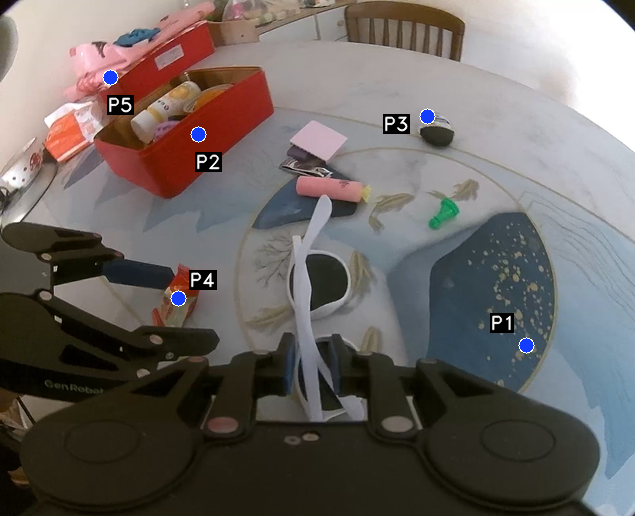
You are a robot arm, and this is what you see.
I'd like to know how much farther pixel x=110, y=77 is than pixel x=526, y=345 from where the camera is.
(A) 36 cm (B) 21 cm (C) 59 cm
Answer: (B)
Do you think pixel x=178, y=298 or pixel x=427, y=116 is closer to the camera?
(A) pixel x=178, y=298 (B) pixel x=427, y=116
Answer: (A)
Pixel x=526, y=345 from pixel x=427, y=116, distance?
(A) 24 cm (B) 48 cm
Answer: (A)
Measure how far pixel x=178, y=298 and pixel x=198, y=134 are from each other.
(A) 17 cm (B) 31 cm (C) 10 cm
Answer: (A)
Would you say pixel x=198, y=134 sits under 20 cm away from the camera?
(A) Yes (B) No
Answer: (B)
